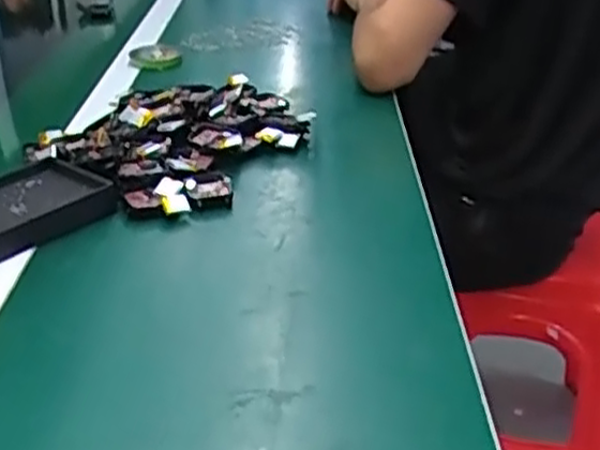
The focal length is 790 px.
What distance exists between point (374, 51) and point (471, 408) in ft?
1.81

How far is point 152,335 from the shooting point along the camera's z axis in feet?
1.62

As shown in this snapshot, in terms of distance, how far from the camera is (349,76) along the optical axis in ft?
2.97

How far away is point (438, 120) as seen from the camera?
1.04 m

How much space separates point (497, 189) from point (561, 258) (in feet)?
0.56

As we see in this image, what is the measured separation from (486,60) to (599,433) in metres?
0.65

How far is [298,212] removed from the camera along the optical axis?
0.64 metres

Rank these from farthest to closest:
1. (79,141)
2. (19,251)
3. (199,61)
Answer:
(199,61)
(79,141)
(19,251)

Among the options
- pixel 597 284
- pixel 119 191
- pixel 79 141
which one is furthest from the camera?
pixel 597 284

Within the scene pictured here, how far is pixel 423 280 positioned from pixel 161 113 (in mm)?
331

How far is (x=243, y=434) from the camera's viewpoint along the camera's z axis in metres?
0.42

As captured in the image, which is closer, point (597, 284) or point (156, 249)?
point (156, 249)

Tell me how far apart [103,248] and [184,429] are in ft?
0.65

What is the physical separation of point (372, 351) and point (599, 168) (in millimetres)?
719

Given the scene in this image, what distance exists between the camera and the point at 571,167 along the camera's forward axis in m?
1.06

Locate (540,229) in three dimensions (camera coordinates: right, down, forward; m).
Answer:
(0.327, 0.007, 1.087)

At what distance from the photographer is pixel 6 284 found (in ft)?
1.76

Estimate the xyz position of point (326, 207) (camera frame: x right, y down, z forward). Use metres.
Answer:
(0.022, -0.015, 0.653)

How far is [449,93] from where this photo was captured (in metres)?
1.02

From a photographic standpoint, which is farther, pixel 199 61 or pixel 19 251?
pixel 199 61

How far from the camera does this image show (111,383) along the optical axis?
18.00 inches

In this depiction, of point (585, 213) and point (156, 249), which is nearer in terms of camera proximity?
point (156, 249)

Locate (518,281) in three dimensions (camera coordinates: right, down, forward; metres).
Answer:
(0.313, 0.081, 1.144)
